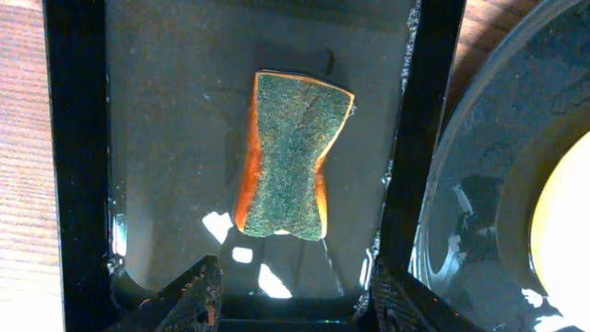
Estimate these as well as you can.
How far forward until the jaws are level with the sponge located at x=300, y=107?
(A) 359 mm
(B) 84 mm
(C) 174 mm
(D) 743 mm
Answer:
B
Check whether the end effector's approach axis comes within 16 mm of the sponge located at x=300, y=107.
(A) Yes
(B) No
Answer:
B
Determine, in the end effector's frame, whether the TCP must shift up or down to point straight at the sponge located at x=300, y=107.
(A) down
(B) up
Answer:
B
